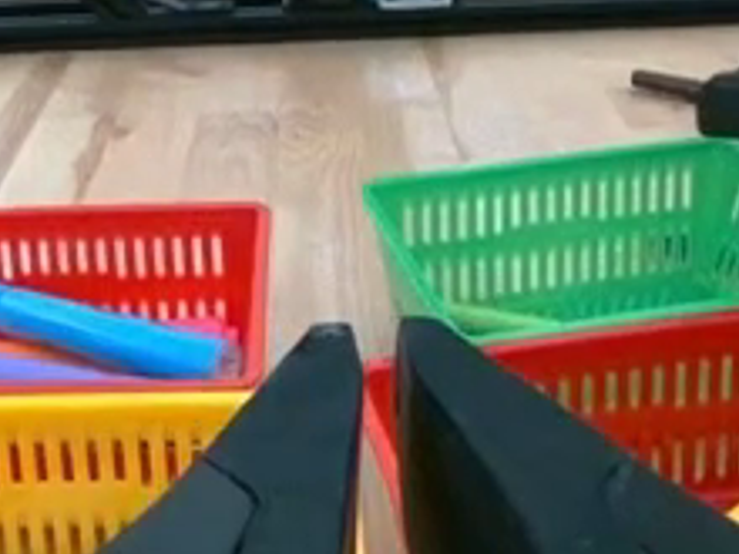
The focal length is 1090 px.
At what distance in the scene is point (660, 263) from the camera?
445mm

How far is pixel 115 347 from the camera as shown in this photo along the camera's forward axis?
35.6cm

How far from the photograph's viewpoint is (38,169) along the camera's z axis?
558 millimetres

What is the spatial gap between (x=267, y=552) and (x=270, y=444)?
0.047 ft

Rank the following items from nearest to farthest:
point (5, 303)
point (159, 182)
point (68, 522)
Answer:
point (68, 522), point (5, 303), point (159, 182)

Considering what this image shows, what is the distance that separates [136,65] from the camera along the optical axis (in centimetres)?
70.5

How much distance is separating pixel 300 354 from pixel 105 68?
642mm

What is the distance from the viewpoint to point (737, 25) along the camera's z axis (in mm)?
743

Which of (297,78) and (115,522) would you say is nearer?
(115,522)

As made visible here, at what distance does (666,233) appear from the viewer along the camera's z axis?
0.442m

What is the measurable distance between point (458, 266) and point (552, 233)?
39 mm

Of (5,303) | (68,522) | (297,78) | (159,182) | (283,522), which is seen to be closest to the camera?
(283,522)

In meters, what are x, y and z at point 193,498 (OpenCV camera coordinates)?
(-0.011, 0.014, 0.069)

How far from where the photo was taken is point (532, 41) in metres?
0.727

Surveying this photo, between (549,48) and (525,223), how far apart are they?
31.3cm

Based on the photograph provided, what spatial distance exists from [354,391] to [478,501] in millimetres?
14

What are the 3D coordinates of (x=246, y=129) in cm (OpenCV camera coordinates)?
(-6.9, -8.3, 60.8)

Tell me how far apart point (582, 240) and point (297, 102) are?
256mm

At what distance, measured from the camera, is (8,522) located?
29.8 centimetres

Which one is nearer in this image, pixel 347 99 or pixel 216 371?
pixel 216 371

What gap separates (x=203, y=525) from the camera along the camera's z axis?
0.066m

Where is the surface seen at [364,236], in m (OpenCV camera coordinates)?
(-0.003, -0.018, 0.492)
